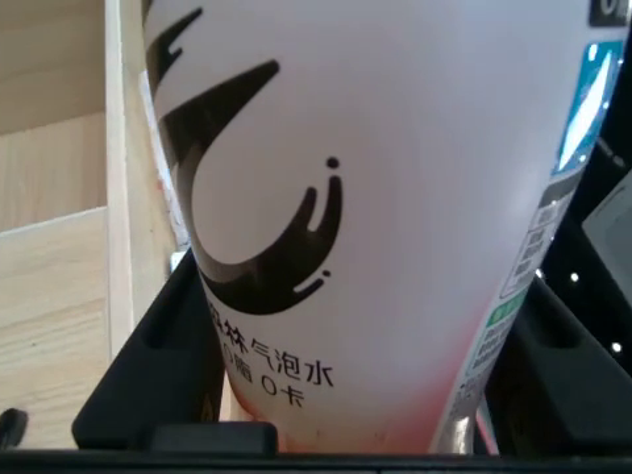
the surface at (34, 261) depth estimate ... 362 mm
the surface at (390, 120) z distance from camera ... 48 mm
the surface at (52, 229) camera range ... 377 mm
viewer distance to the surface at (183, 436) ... 63 mm
